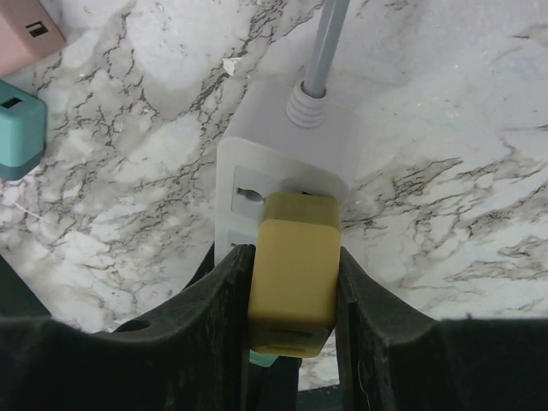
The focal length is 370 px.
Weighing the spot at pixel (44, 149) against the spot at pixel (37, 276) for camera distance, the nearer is the spot at pixel (44, 149).
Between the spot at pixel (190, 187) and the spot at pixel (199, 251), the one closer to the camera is the spot at pixel (190, 187).
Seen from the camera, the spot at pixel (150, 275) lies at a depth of 30.5 centimetres.
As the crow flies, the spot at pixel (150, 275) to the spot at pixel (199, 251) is 5.7 centimetres.
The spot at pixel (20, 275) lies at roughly 33.4 centimetres from the camera.
